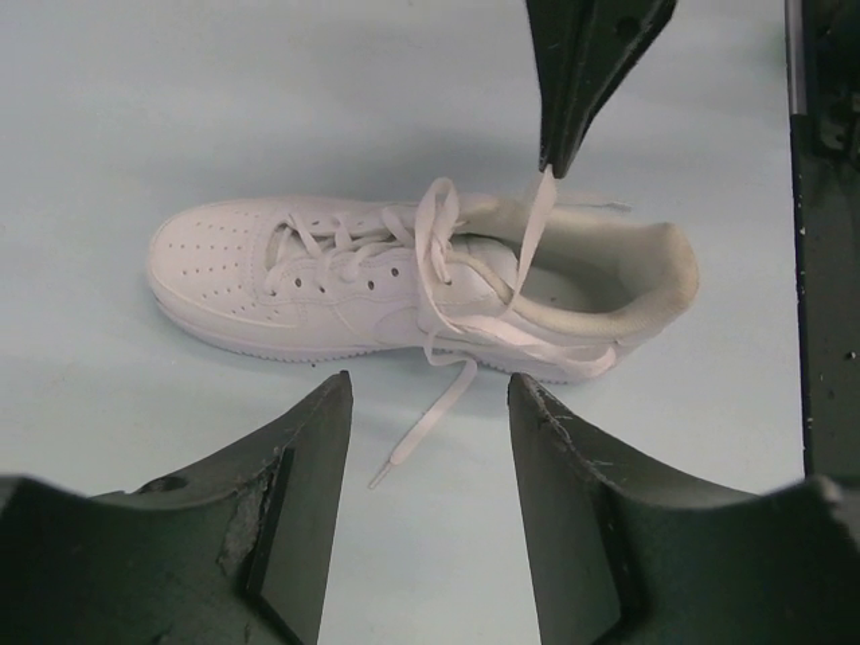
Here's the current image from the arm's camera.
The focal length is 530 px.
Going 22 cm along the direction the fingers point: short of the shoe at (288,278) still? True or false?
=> false
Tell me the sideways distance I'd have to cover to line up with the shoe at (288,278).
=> 6.9 cm left
